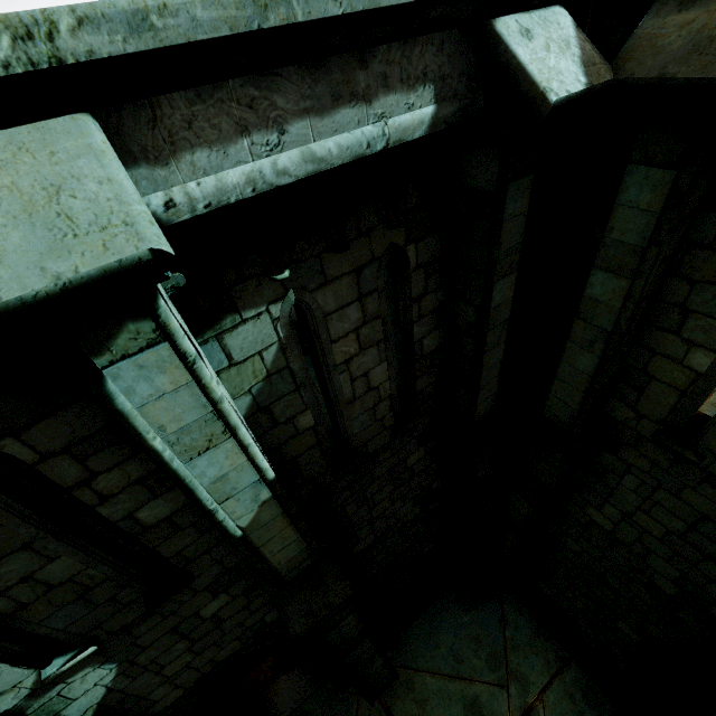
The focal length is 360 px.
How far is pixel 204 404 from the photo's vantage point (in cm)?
231

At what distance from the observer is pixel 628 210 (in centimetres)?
300

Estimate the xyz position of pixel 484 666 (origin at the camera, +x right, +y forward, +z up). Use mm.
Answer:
(2685, 7570, -6518)

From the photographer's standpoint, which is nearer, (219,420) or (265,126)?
(265,126)

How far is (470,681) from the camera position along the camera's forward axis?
7426 mm

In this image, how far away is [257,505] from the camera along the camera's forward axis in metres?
3.16

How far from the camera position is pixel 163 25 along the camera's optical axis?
1.41 m

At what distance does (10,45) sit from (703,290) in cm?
477

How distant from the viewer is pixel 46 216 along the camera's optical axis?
1303mm

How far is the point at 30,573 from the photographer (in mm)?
2748

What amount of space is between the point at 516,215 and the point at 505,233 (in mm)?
171

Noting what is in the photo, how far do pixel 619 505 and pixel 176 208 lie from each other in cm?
646

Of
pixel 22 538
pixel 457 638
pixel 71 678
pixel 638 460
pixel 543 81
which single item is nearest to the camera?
pixel 543 81

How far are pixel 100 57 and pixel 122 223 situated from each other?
632mm

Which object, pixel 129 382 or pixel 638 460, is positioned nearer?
pixel 129 382

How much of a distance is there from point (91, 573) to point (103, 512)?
0.72m

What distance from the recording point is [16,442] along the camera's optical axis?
2.22 meters

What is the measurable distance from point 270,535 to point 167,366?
89.1 inches

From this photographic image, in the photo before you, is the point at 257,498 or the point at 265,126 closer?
the point at 265,126

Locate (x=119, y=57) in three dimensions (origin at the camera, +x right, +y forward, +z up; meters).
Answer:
(-0.93, 1.39, 1.17)

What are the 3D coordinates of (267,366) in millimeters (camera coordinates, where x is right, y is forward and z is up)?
(-761, 3025, -71)

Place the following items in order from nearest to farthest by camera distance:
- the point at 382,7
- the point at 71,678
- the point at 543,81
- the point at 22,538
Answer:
the point at 382,7, the point at 543,81, the point at 22,538, the point at 71,678

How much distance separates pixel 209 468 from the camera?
8.58 feet
